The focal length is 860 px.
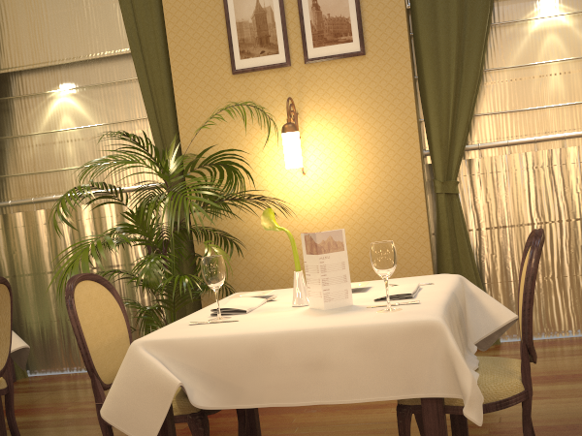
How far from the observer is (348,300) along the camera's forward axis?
3.04 meters

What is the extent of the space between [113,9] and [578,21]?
3.21 m

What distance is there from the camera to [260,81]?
5.90m

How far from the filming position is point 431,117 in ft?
18.6

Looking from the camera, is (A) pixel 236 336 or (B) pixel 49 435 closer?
(A) pixel 236 336

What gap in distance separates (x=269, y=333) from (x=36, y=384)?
13.4 ft

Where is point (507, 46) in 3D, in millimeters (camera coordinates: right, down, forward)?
(1437, -1132, 5719)

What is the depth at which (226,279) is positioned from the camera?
605cm

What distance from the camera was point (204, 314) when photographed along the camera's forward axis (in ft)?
10.7

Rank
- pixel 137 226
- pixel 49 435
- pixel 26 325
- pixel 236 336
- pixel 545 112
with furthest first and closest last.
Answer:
1. pixel 26 325
2. pixel 545 112
3. pixel 137 226
4. pixel 49 435
5. pixel 236 336

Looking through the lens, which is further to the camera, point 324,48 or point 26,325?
point 26,325

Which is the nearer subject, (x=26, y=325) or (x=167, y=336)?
(x=167, y=336)

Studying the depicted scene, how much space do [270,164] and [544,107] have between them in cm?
186

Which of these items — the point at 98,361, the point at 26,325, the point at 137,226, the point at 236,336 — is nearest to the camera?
the point at 236,336

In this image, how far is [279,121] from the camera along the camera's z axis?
5886 millimetres

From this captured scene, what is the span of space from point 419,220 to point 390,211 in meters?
0.20

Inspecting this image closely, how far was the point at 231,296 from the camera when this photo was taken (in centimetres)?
354

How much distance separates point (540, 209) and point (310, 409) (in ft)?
7.16

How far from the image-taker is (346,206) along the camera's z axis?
581 cm

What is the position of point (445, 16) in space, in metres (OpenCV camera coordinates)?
(1.00, -1.30, 5.60)

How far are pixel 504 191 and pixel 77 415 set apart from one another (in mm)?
3088

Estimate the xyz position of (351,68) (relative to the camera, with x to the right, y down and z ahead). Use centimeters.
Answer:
(40, -99, 575)

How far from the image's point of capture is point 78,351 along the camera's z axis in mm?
6556
